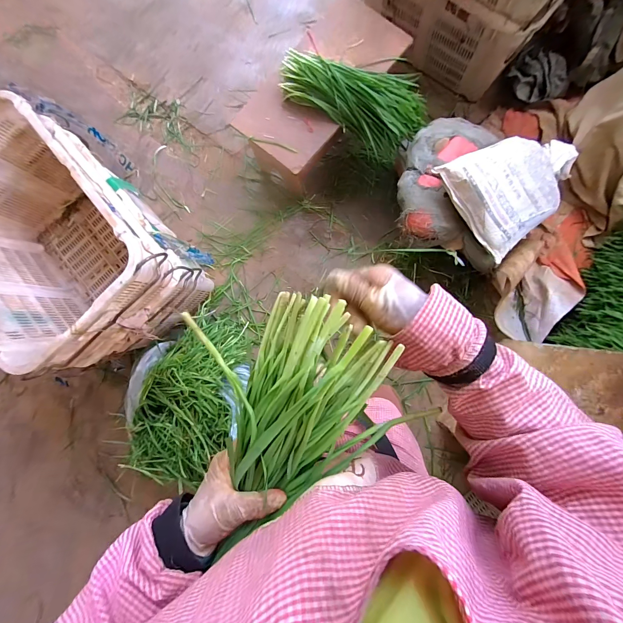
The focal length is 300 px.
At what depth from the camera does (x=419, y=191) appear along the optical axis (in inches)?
36.53

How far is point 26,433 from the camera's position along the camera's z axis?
1.265 m

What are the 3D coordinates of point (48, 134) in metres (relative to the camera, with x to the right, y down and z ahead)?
(-0.695, -0.467, 0.781)

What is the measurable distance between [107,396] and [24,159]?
2.963ft

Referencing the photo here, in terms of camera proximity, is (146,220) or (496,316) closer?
(146,220)

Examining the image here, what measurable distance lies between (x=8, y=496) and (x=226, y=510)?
5.435 feet

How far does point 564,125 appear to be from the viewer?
1068 millimetres

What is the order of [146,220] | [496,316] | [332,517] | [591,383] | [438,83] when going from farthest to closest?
[438,83] → [496,316] → [146,220] → [591,383] → [332,517]

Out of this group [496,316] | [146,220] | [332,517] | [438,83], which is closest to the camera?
[332,517]

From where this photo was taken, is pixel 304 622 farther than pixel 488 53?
No

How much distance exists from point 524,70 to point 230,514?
1590 mm

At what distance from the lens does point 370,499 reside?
0.237m

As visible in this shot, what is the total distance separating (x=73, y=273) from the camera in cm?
113.0

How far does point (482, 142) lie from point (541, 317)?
2.106 ft

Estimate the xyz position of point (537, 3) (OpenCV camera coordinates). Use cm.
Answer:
(60.5, -82.4, 79.3)

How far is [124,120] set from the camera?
1320 millimetres

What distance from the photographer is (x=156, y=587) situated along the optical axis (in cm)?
24.8

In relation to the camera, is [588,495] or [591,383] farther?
[591,383]

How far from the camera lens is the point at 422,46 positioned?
1117mm

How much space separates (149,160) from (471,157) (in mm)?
1278

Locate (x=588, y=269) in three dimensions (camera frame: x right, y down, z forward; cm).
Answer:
(99.3, -15.3, 106.3)

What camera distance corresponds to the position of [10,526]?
1257mm

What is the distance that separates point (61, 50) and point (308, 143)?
4.723 ft
